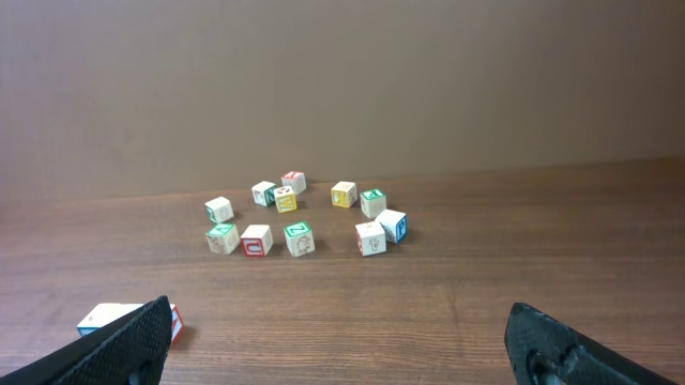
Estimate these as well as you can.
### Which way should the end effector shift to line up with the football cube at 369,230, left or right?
right

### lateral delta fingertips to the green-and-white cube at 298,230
left: 55mm

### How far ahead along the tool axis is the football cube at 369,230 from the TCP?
294mm

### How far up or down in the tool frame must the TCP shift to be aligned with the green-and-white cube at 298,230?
down: 158mm

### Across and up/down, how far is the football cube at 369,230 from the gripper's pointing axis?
right: 35mm, down: 148mm

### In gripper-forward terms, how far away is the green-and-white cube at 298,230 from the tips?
310mm

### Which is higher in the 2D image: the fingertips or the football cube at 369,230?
the football cube at 369,230

